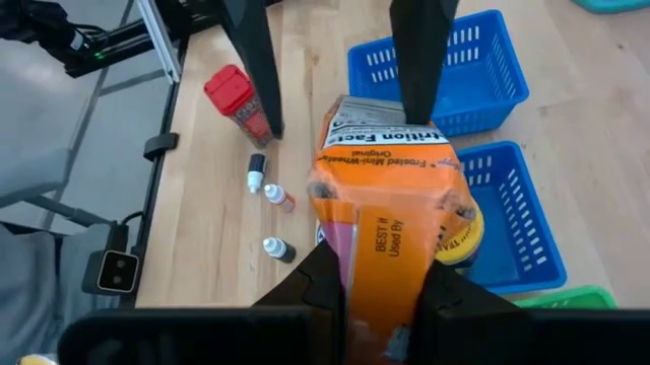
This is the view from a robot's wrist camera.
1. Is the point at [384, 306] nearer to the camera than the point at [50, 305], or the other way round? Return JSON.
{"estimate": "point at [384, 306]"}
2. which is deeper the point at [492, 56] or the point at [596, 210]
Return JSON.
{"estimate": "point at [492, 56]"}
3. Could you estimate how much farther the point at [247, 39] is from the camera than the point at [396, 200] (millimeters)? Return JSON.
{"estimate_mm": 38}
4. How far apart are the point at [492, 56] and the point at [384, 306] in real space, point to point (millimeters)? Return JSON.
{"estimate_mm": 344}
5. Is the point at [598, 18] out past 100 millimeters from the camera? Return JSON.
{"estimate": true}
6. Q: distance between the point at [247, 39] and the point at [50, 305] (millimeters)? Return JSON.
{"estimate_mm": 822}
